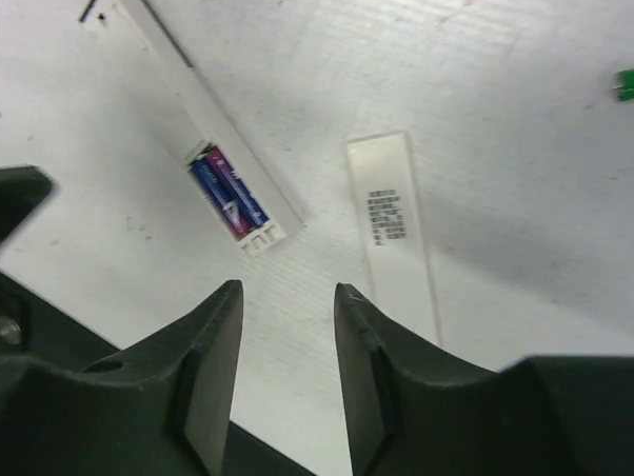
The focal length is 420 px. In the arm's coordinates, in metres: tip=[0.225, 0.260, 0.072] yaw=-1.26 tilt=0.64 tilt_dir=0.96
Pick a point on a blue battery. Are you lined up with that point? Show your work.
Blue battery: pixel (225, 203)
Going straight down, the gripper lands at: (346, 229)
Offset right in the picture ≈ -0.057 m
Offset up in the picture ≈ 0.012 m
Picture right, in the arm's axes = (cos(yaw), sin(yaw)) = (cos(-1.26), sin(-1.26)) = (0.306, -0.952)
Picture up, in the arm's axes = (-sin(yaw), cos(yaw)) = (0.952, 0.306)
Move = offset right × picture right + offset up × picture up = -0.057 × (0.306, -0.952) + 0.012 × (0.952, 0.306) = (-0.006, 0.058) m
Target = tip + move = (0.225, 0.260) + (-0.006, 0.058) = (0.219, 0.318) m
Length of the move = √((-0.006)² + 0.058²) = 0.058 m
Lined up (within 0.02 m)? 0.058 ≥ 0.02, so no
